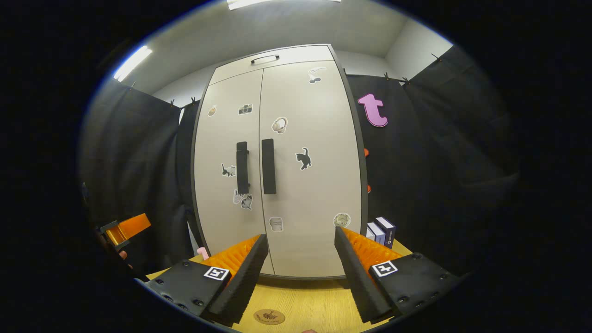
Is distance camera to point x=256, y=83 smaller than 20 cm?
nope
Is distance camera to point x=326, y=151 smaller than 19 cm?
nope
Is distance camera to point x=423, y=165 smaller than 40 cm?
nope
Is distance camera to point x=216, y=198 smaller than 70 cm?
yep
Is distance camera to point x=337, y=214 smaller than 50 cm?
yep
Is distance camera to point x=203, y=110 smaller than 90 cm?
yep
